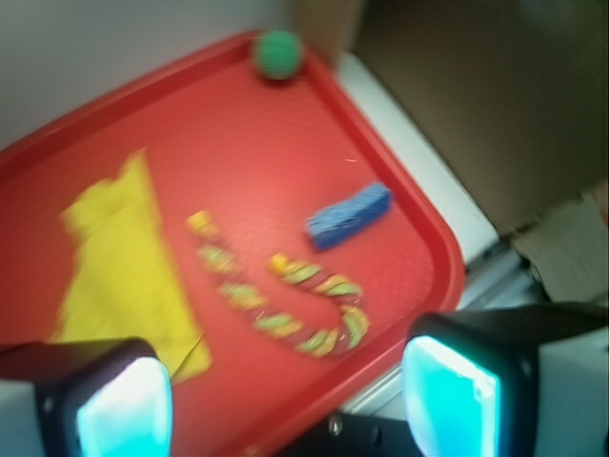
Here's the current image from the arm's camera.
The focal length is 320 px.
In this image, the depth of the green ball at (279, 53) is roughly 0.277 metres.
Depth comparison of the blue sponge at (348, 215) and the red tray at (287, 125): the farther is the red tray.
Along the camera's viewing axis, the spot at pixel (348, 83) is 0.306 metres out.
In this image, the depth of the yellow cloth at (119, 267) is roughly 0.235 metres.
